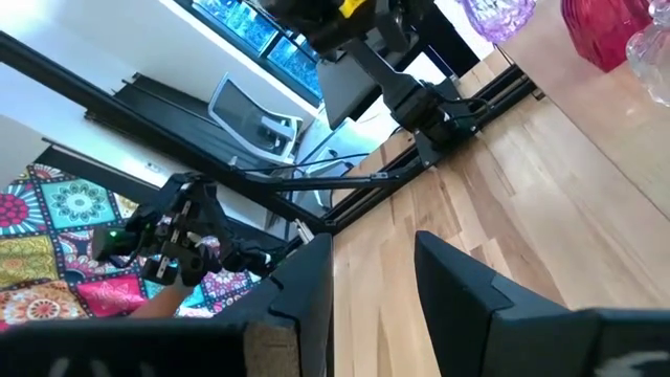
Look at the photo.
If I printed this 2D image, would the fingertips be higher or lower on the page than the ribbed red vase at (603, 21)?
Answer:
Lower
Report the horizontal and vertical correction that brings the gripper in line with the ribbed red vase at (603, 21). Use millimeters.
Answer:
226 to the right and 90 up
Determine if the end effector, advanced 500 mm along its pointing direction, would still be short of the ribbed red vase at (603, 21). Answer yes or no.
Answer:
No
